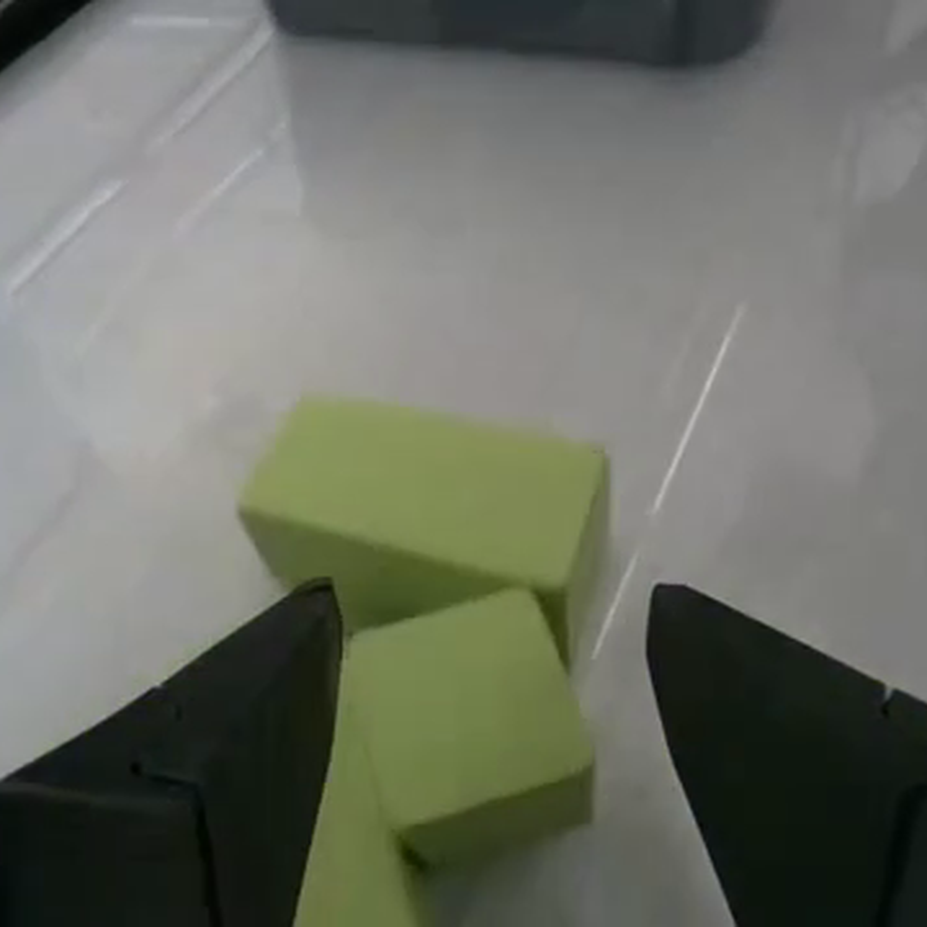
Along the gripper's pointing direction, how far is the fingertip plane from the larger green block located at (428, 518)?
3.0 centimeters or so.
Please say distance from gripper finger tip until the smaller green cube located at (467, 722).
About 1.9 centimeters.
